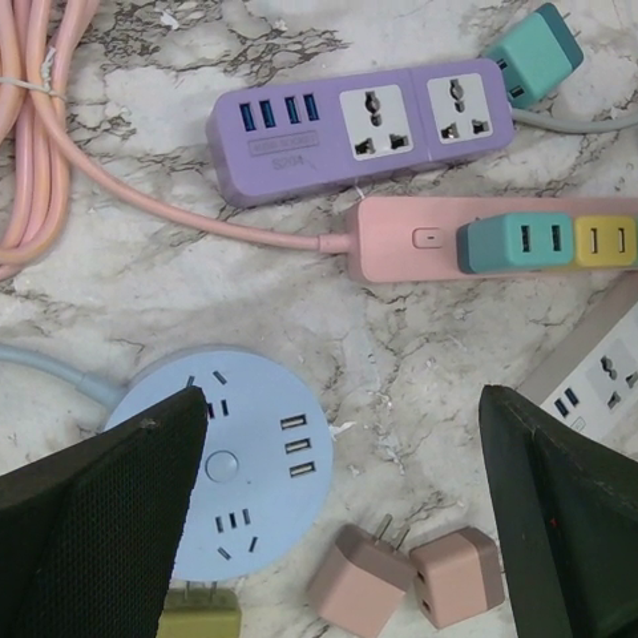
To help someone find the yellow plug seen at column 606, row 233, should I tell them to look left of the pink plug adapter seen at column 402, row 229 in the image? Answer in JSON.

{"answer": "no"}

Seen from the camera, is the motion right or left when the hand shifts sideways from where the pink plug adapter is to where the white power strip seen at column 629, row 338 is? Answer in JSON.

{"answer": "right"}

Is the gripper's right side, from the camera's view, the side facing the yellow plug? Answer in JSON.

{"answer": "yes"}

To back away from the white power strip, should the gripper move toward the right or left side of the image? Answer in JSON.

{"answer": "left"}

